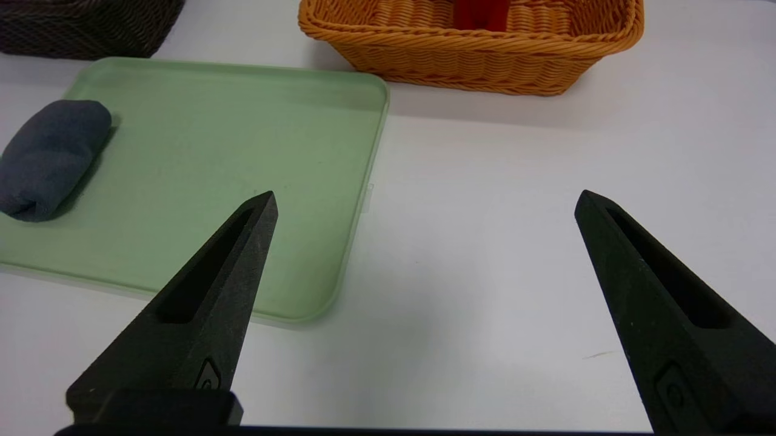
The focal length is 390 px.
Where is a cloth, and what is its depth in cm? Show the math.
Location: (51, 154)
Opposite edges: (5, 213), (93, 101)
Size in pixels = √((93 - 5)² + (213 - 101)²) = 142 px
Physical size ≈ 13.2 cm
Depth = focal length × physical size / size in pixels = 390 × 13.2 / 142 = 36.3 cm
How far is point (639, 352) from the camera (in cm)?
8.3
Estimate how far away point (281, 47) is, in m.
0.473
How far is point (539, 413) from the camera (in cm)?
26.6
